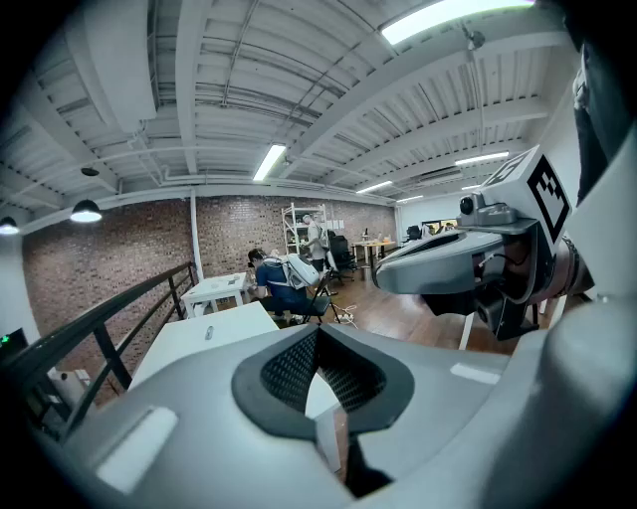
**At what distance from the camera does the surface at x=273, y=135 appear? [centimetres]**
About 213.9 centimetres from the camera.

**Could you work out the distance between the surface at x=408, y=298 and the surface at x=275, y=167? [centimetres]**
I get 375.1 centimetres.

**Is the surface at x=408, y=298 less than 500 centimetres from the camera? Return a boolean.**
True

